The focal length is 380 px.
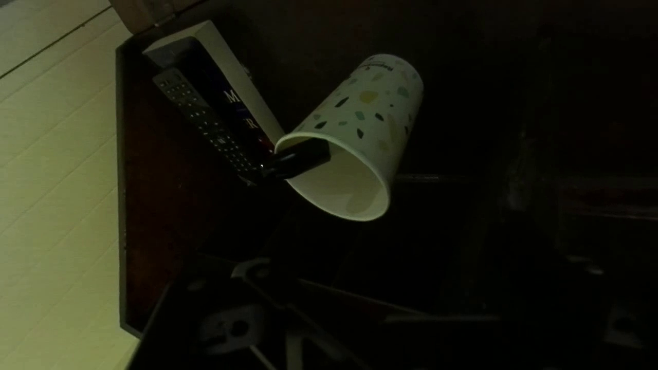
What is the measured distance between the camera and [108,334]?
2.914 feet

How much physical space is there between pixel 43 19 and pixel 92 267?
52.6 cm

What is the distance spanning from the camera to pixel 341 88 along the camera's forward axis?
27.8 cm

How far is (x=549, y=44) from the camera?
0.23 meters

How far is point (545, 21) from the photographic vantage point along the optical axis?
0.23m

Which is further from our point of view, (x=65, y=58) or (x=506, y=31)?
(x=65, y=58)

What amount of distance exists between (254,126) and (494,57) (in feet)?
0.83

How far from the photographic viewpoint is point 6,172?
0.72 metres

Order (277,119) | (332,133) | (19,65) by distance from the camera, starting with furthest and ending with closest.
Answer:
(19,65)
(277,119)
(332,133)

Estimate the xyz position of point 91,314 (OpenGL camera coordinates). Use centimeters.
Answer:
(-54.5, -28.9, -85.7)

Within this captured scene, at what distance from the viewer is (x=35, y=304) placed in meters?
0.77

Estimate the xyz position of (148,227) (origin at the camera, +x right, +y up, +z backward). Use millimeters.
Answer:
(-228, -50, -469)

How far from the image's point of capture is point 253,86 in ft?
1.33

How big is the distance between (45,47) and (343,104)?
0.80 metres

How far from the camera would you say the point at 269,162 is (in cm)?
26.7

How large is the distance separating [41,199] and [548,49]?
0.91 m

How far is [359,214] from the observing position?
0.29 meters

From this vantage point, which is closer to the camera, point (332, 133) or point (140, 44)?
point (332, 133)

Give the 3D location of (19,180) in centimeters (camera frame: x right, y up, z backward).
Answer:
(-61.0, 1.4, -73.8)

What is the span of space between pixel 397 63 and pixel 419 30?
2.9 cm

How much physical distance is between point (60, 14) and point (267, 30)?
2.266ft

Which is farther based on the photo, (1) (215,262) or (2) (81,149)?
(2) (81,149)

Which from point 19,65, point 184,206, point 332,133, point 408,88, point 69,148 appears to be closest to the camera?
point 332,133
